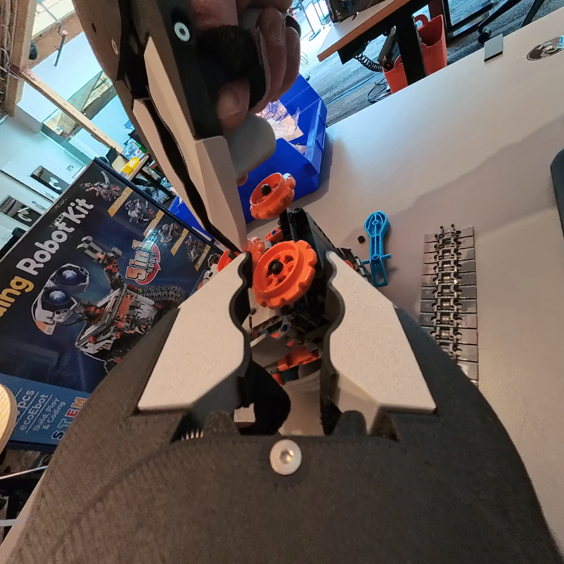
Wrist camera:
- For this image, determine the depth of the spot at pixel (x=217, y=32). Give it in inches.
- 4.4 inches
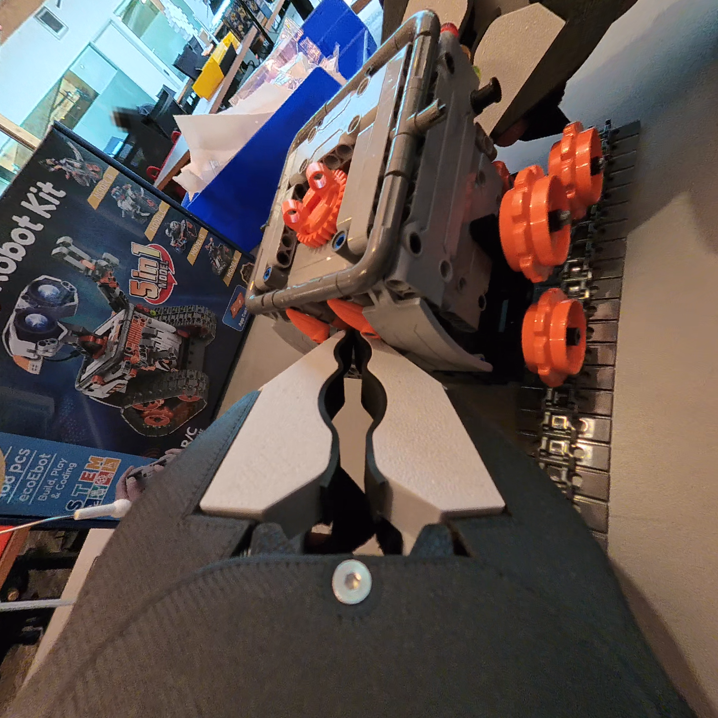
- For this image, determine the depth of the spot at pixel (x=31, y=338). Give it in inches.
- 10.0 inches
